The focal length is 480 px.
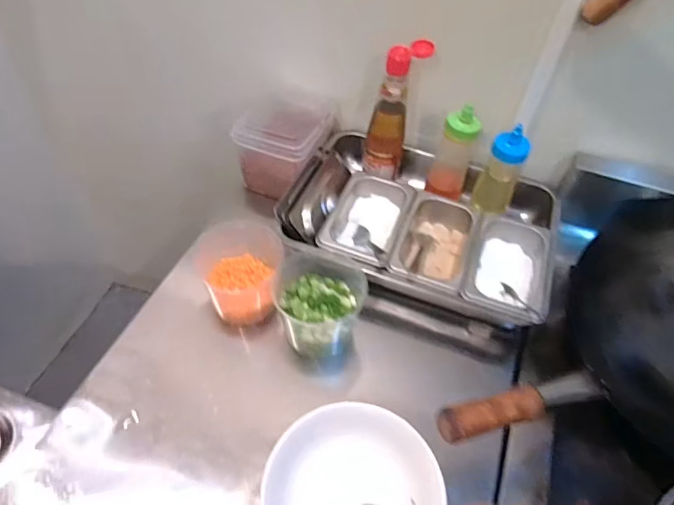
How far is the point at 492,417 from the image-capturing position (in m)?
0.467

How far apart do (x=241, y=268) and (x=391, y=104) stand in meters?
0.321

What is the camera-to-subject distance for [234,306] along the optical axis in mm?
641

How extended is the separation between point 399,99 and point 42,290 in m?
1.190

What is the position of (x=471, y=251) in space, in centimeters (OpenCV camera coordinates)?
(19.0, -0.1, 67.8)

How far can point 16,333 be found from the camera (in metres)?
1.305

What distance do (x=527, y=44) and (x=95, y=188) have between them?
1.237 m

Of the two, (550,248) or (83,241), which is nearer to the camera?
(550,248)

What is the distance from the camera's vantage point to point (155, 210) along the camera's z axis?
5.242ft

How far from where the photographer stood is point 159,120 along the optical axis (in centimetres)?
149.5

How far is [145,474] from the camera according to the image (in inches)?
21.05

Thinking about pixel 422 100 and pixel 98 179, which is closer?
pixel 422 100

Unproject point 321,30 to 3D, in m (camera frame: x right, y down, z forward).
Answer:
(-0.025, -0.357, 0.770)

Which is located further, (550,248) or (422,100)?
(422,100)

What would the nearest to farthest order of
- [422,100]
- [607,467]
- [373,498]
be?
[373,498] → [607,467] → [422,100]

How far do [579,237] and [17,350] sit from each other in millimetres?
1402

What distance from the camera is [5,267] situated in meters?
1.256

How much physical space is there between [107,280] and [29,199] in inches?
14.49

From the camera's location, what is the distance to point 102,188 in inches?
56.58

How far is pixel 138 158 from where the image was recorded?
4.905 feet

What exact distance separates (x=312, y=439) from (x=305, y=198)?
35.2 cm

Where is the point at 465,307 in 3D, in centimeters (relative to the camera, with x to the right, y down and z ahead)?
(17.0, 7.3, 63.6)

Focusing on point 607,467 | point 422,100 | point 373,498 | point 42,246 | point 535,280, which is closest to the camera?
point 373,498
